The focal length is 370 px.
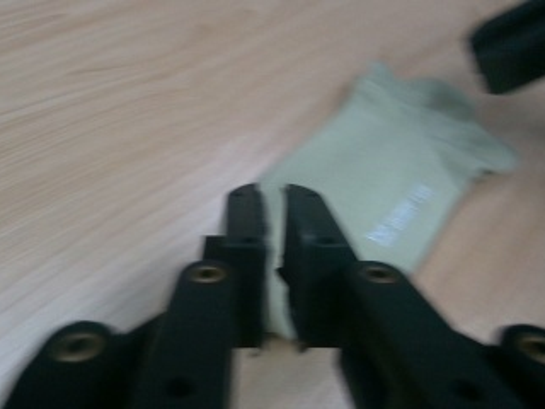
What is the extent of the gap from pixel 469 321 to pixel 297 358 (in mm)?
80

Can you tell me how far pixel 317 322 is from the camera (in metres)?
0.081

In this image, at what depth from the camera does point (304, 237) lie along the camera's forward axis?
82mm

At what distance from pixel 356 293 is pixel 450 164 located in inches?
6.64

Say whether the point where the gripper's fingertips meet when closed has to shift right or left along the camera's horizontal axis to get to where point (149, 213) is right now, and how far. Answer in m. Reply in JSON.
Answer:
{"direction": "left", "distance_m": 0.055}

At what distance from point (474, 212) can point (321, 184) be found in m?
0.085

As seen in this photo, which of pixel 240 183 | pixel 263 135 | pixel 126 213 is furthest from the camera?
pixel 263 135

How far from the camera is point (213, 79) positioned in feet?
0.741

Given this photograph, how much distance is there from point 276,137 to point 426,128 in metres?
0.088

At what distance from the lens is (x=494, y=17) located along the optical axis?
193mm

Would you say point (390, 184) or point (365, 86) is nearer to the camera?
point (390, 184)

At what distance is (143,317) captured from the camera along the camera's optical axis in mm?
140

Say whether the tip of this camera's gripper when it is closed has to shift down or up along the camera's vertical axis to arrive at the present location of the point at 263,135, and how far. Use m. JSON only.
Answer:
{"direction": "up", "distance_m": 0.046}

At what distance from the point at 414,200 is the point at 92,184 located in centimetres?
15.8

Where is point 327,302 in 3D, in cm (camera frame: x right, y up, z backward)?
(1.2, -2.1, -8.0)

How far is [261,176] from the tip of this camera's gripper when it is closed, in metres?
0.080

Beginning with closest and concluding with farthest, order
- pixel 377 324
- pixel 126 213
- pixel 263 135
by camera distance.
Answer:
1. pixel 377 324
2. pixel 126 213
3. pixel 263 135

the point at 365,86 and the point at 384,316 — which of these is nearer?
the point at 384,316

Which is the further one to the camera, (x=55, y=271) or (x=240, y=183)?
(x=240, y=183)

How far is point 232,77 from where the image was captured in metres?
0.230

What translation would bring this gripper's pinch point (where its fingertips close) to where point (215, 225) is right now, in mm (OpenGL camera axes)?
(-25, -2, -54)

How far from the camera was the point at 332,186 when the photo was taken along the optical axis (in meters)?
0.188

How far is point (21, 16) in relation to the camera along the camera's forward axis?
226mm

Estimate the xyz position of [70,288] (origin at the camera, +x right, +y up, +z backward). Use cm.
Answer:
(-8.0, -3.4, -14.0)

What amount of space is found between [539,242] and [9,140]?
10.76 inches

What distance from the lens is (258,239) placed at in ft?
0.270

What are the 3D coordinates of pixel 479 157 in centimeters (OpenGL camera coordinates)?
(11.7, 2.7, -22.2)
